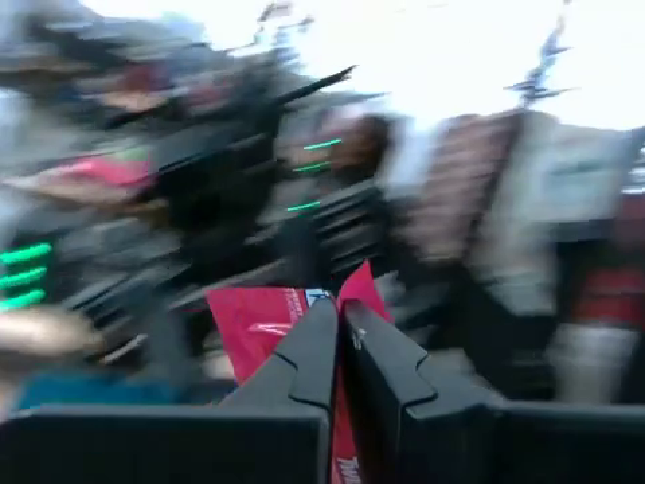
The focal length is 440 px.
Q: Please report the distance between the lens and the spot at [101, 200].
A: Depth: 1455 mm.
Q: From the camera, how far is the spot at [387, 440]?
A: Its depth is about 68 mm.
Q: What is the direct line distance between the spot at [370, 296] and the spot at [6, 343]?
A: It's about 678 mm.
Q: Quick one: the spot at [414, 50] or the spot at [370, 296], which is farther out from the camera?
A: The spot at [414, 50], it's more distant.
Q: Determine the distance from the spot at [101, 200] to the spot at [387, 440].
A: Roughly 1596 mm in a straight line.
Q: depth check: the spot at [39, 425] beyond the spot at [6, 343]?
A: No
